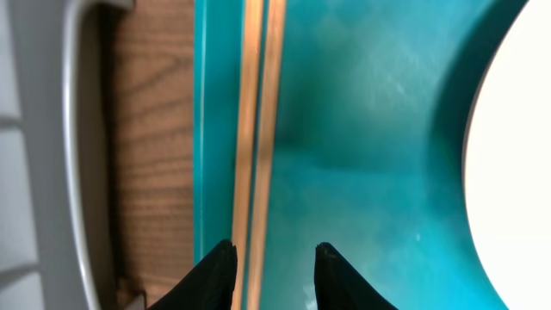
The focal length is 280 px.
Along the gripper's pointing direction, the teal tray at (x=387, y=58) lies ahead of the fingertips by 5 centimeters.
Relative to the gripper, the teal tray is on the right.
In the gripper frame, the vertical correction needed to align with the teal tray is 6 centimeters up.
